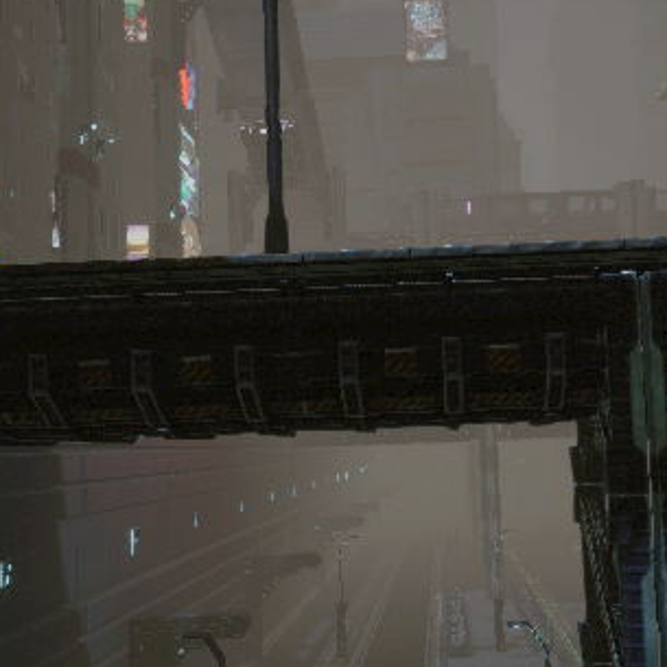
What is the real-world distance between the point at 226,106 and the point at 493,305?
138ft

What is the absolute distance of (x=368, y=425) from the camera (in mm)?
10141

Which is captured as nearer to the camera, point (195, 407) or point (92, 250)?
point (195, 407)

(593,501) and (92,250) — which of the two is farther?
(92,250)

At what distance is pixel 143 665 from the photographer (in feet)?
70.3

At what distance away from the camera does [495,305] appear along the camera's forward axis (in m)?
8.76

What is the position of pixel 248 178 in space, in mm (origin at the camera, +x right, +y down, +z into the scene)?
(-5692, -10955, 53757)

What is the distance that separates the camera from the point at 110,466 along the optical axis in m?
21.6

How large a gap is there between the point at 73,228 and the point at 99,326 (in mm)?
22151

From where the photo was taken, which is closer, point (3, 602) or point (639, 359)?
point (639, 359)

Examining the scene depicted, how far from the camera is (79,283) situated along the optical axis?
9.87 m

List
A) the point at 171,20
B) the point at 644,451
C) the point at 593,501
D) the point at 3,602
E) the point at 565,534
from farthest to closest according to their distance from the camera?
the point at 565,534
the point at 171,20
the point at 3,602
the point at 593,501
the point at 644,451

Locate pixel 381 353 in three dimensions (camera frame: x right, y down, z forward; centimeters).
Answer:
(68, 28, 914)

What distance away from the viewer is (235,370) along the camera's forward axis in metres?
9.28

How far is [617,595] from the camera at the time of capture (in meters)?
9.27

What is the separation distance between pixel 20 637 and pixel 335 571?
4152 centimetres

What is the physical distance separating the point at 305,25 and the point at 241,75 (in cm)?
3631

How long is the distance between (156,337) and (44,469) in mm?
10416

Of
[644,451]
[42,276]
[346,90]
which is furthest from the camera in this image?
[346,90]

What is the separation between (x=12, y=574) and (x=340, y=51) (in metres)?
70.7

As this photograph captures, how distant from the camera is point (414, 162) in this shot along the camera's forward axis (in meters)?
71.7

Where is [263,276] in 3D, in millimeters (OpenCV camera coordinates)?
(-841, -698, 9549)

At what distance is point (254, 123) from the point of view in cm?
4921
